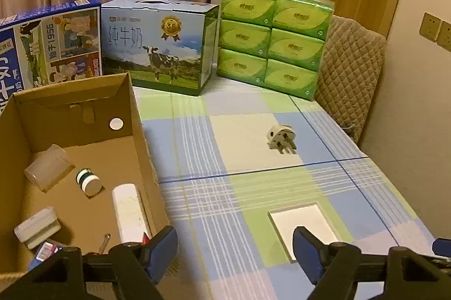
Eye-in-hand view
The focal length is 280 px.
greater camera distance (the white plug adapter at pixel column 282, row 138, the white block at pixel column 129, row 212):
The white plug adapter.
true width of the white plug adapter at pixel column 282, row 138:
55 mm.
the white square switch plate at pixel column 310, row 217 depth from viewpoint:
408 mm.
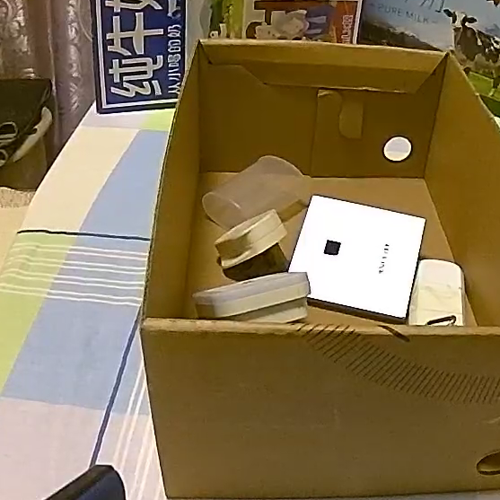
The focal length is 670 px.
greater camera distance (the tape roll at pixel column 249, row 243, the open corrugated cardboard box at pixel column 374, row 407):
The tape roll.
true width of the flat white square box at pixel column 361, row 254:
89 mm.
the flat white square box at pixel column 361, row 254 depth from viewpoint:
485 mm.
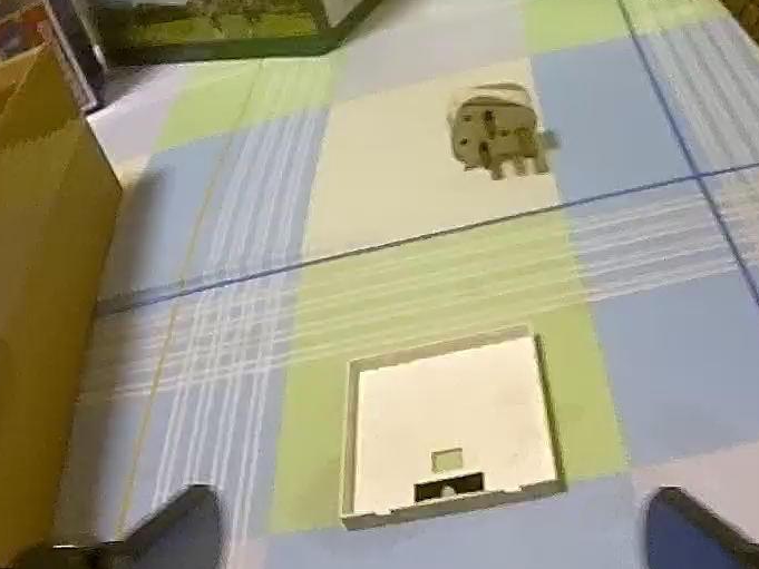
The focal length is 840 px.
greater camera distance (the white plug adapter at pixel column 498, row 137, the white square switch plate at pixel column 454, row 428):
The white plug adapter.
